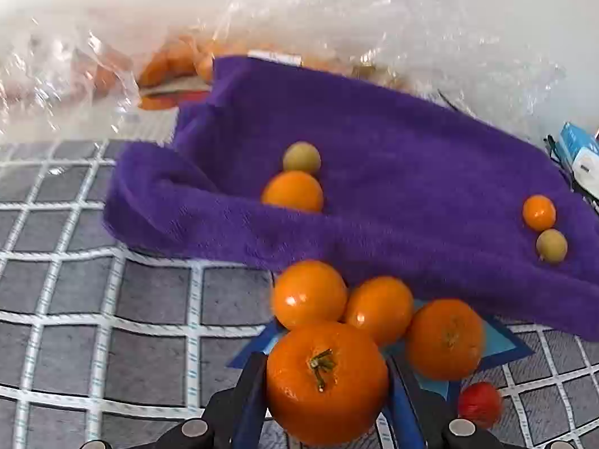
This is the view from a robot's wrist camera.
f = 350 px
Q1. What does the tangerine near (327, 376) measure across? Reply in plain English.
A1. It's about 3.7cm across.

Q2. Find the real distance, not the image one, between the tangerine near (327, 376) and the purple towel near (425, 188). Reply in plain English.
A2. They're about 19.7cm apart.

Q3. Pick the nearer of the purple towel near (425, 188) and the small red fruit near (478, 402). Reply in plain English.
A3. The nearer one is the small red fruit.

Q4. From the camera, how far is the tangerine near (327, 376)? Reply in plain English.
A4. It's about 10.0cm away.

